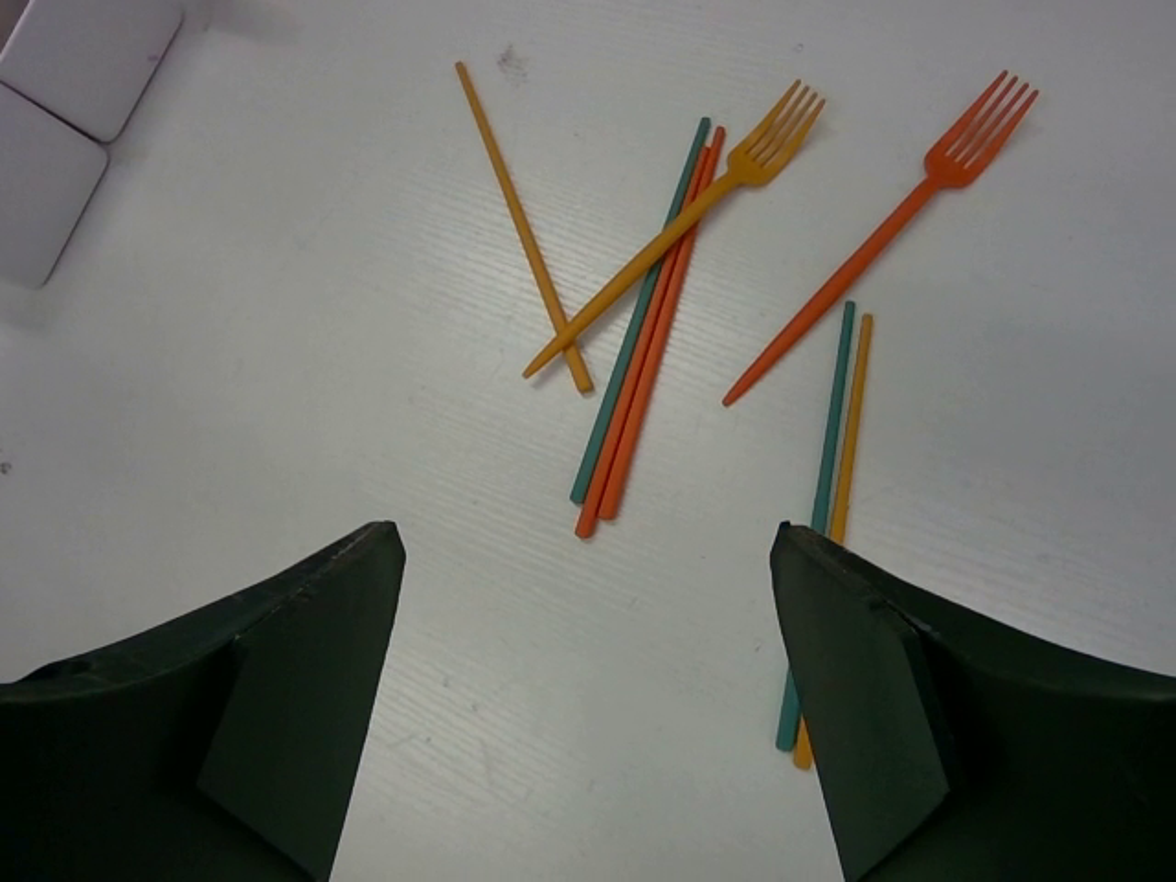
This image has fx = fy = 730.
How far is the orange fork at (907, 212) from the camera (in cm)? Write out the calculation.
Physical size: about 18.4 cm
Edge pixels: (726, 405), (1027, 85)
Apparent size = sqrt((1027 - 726)^2 + (405 - 85)^2) = 439 px
Distance from the camera = focal length * physical size / apparent size = 730 * 18.4 / 439 = 30.6 cm
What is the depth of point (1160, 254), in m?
0.283
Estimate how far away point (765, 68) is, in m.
0.331
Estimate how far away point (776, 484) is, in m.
0.304
